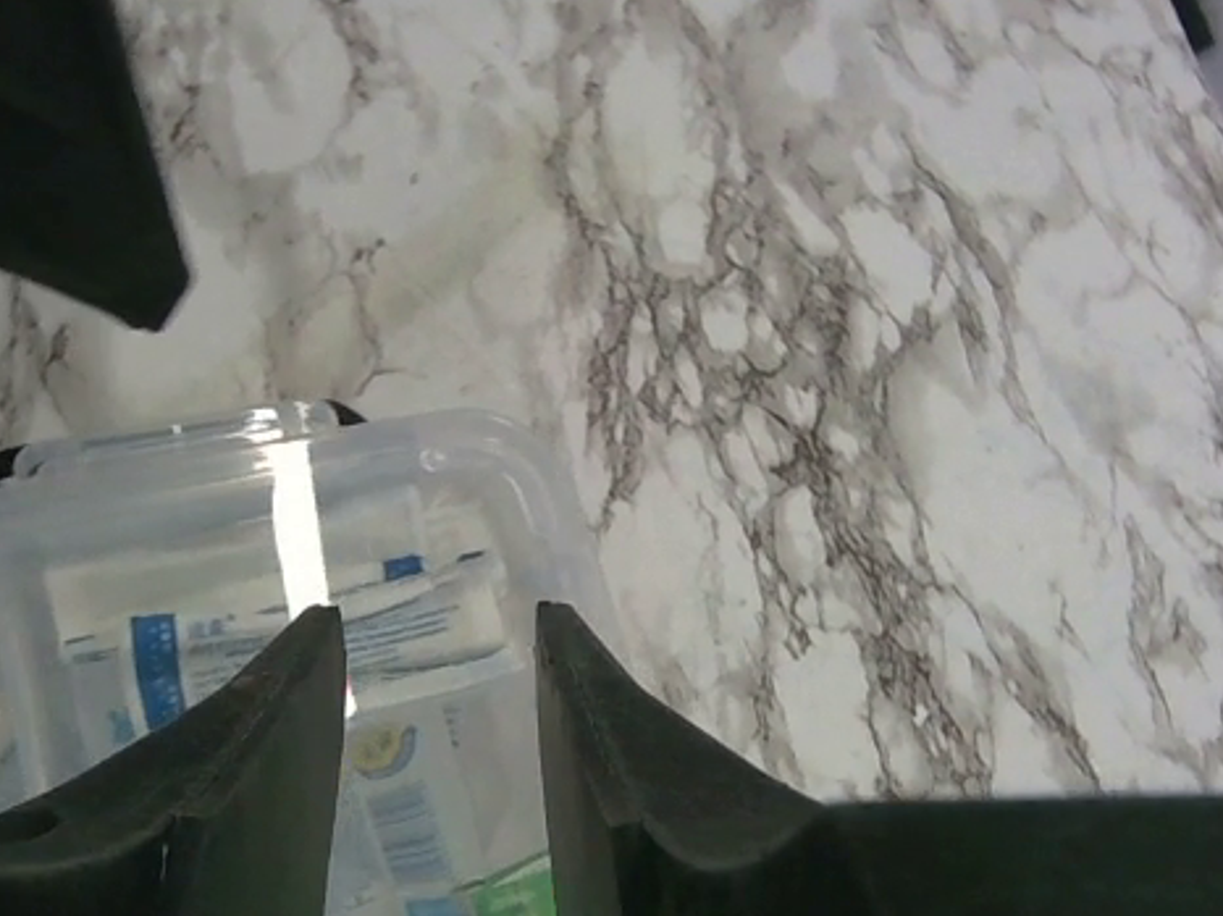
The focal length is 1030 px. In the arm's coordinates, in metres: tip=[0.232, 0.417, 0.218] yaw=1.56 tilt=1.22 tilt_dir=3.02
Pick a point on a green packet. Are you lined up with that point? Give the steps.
Green packet: at (510, 904)
Spot straight below the gripper: (280, 746)
Error right in the picture ≈ 0.035 m
Error up in the picture ≈ -0.042 m
Picture right, in the arm's axes = (cos(yaw), sin(yaw)) = (cos(1.56), sin(1.56)) = (0.011, 1.000)
Picture up, in the arm's axes = (-sin(yaw), cos(yaw)) = (-1.000, 0.011)
Move = error right × picture right + error up × picture up = 0.035 × (0.011, 1.000) + (-0.042) × (-1.000, 0.011) = (0.042, 0.035) m
Goal = tip + move = (0.232, 0.417) + (0.042, 0.035) = (0.274, 0.452) m
Distance to move = √(0.042² + 0.035²) = 0.055 m
Lined up (within 0.02 m)? 0.055 ≥ 0.02, so no
